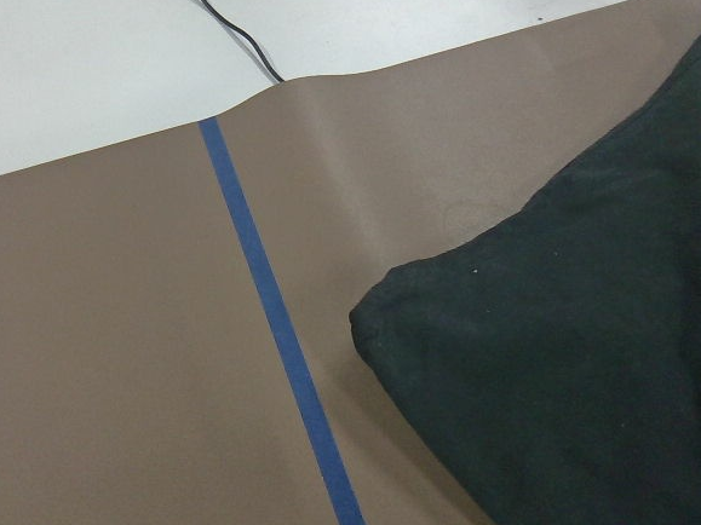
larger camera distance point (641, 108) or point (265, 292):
Point (641, 108)
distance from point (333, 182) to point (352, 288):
61 millimetres
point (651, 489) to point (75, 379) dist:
255 millimetres
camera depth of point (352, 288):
276 millimetres
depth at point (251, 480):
238 millimetres
